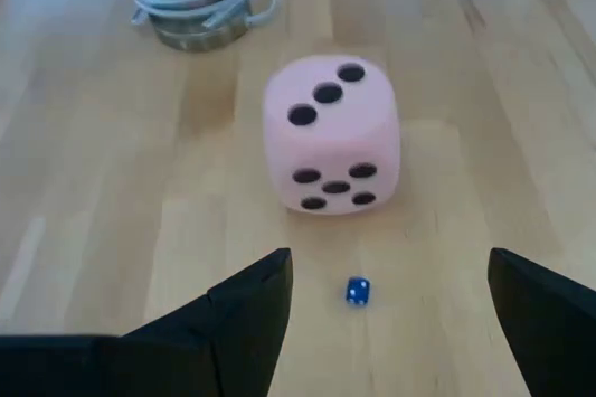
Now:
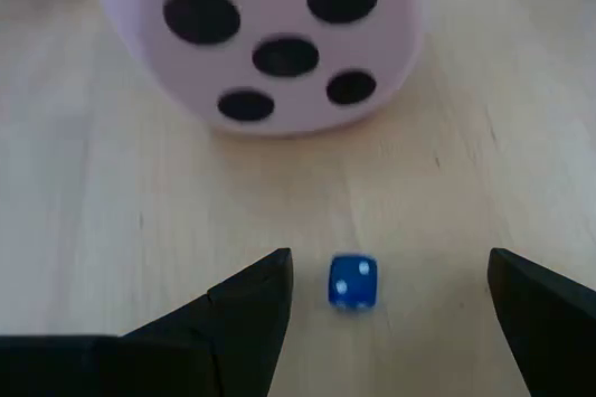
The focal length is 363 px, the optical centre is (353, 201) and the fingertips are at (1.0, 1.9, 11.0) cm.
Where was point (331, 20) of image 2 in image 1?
[356, 176]
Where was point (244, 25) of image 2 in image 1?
[321, 177]
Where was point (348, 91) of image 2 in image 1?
[361, 199]
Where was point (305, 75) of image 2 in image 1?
[343, 193]
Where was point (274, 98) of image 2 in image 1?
[327, 201]
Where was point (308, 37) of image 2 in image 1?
[346, 181]
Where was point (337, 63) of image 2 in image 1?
[357, 190]
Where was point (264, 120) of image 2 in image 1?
[320, 208]
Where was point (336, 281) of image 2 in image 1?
[350, 289]
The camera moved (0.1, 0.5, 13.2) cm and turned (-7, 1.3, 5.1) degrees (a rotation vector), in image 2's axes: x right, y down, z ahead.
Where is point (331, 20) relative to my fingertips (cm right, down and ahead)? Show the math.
Same point in image 1: (356, 176)
Lens distortion: small
With the camera's turn undone = (356, 176) rotated by (7, -1.3, -5.1) degrees = (343, 131)
Disparity in y = 131 - 20 = 111 px
Pixels from centre = 131 - 201 = -70 px
Depth = (focal length · move down - pixels from centre · move ahead) / disparity = (363 · 0.5 - (-70) · 13.2) / 111 = (181.5 - (-924)) / 111 = 1105.5 / 111 = 10.0 cm
Right of the camera = (x - centre x) · depth / focal length = (331 - 353) · 10.0 / 363 = -0.6 cm
Down from the camera = (y - centre y) · depth / focal length = (20 - 201) · 10.0 / 363 = -5.0 cm
From the fingertips = (right, down, depth) - fingertips = (-0.6, -5.0, 10.0) - (1.0, 1.9, 11.0) = (-1.6, -6.9, -1.0) cm
Would closing now pinch that exact spot? no
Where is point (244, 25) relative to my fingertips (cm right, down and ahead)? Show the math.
Same point in image 1: (321, 177)
Lens distortion: small
With the camera's turn undone = (321, 177) rotated by (7, -1.3, -5.1) degrees = (308, 135)
Disparity in y = 135 - 25 = 110 px
Pixels from centre = 135 - 201 = -66 px
Depth = (focal length · move down - pixels from centre · move ahead) / disparity = (363 · 0.5 - (-66) · 13.2) / 110 = (181.5 - (-871.2)) / 110 = 1052.7 / 110 = 9.6 cm
Right of the camera = (x - centre x) · depth / focal length = (244 - 353) · 9.6 / 363 = -2.9 cm
Down from the camera = (y - centre y) · depth / focal length = (25 - 201) · 9.6 / 363 = -4.7 cm
From the fingertips = (right, down, depth) - fingertips = (-2.9, -4.7, 9.6) - (1.0, 1.9, 11.0) = (-3.9, -6.6, -1.4) cm
Would closing now pinch that exact spot? no
